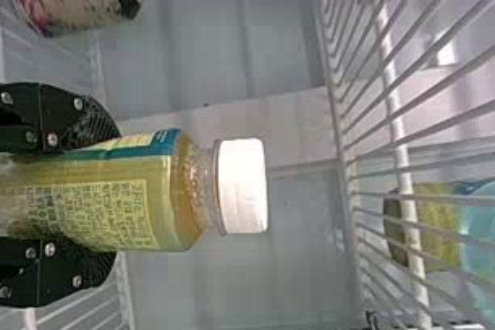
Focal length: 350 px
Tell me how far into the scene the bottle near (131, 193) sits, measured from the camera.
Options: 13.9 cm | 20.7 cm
13.9 cm
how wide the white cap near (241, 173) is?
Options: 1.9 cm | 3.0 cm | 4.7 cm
1.9 cm
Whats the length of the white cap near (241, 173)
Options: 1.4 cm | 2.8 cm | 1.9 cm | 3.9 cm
3.9 cm
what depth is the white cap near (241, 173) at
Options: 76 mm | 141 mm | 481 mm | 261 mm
141 mm
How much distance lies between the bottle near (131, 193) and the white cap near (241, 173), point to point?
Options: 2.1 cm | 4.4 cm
4.4 cm
